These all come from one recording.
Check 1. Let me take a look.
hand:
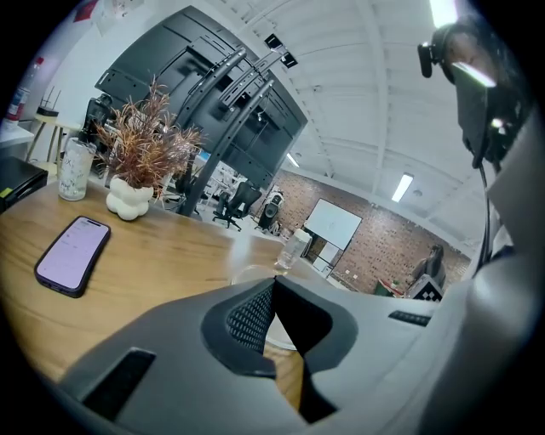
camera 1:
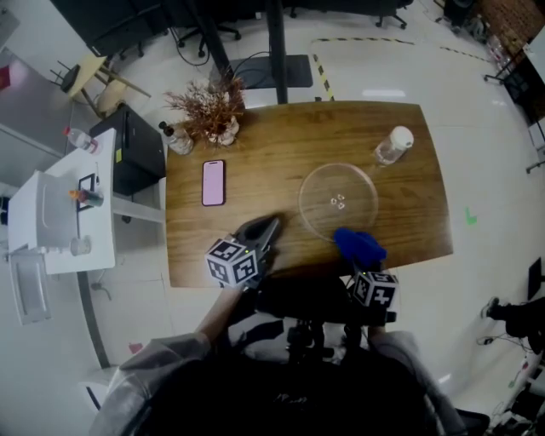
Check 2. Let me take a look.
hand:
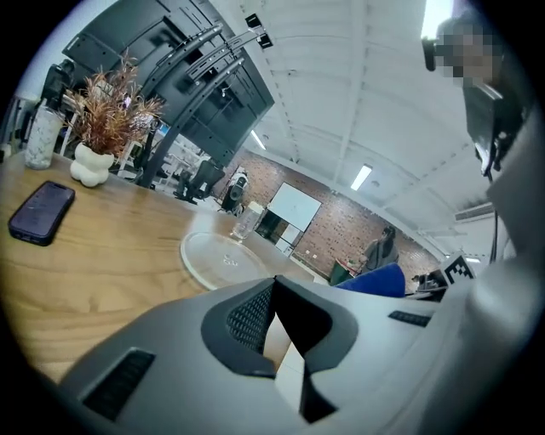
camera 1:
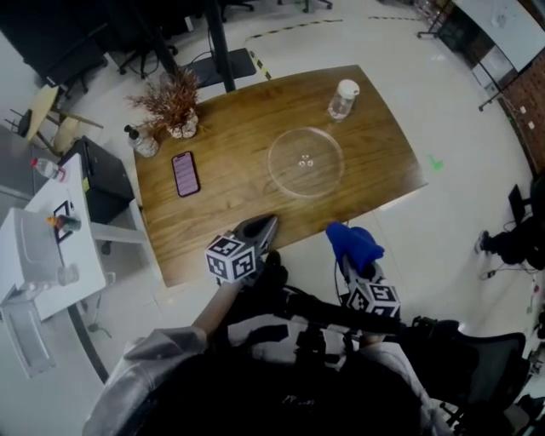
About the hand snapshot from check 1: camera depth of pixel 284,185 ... 4.53 metres
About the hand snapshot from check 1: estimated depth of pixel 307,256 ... 3.35 metres
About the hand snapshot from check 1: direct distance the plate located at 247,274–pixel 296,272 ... 0.26 metres
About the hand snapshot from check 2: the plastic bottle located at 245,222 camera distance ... 0.52 metres
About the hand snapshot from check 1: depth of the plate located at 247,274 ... 0.32 metres
